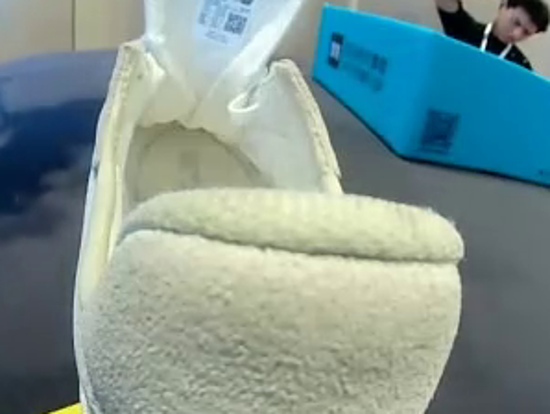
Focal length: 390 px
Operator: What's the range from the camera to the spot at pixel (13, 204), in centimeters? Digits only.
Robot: 22.9
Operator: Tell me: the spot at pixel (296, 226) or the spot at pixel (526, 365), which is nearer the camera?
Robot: spot at pixel (296, 226)
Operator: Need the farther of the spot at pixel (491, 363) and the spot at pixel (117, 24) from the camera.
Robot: spot at pixel (117, 24)
